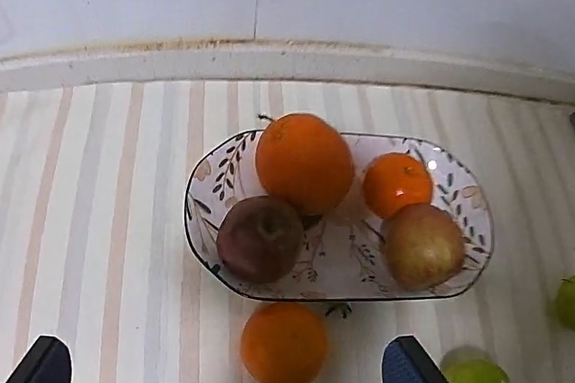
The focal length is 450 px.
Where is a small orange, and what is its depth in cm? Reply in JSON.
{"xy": [284, 338], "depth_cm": 29.2}
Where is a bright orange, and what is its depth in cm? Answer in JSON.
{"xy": [303, 164], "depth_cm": 32.7}
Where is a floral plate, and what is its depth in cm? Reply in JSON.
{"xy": [340, 262], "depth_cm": 36.2}
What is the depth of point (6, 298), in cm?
35.1
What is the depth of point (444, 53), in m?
0.432
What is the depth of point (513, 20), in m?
0.377
